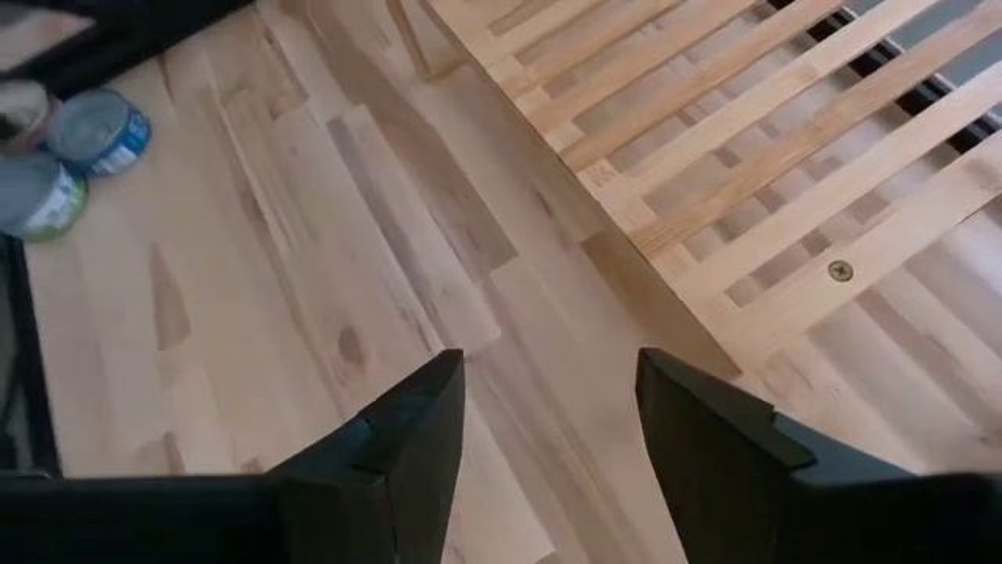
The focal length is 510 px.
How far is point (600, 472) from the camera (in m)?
0.34
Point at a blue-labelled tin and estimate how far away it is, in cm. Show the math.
Pixel: (99, 132)
Edges: (65, 101), (128, 164)
Size in the image = √((128 - 65)² + (164 - 101)²) = 89 px
Physical size ≈ 9.3 cm
Depth = focal length × physical size / size in the image = 510 × 9.3 / 89 = 53.3 cm
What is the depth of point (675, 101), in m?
0.24
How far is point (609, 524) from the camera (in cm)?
33.0
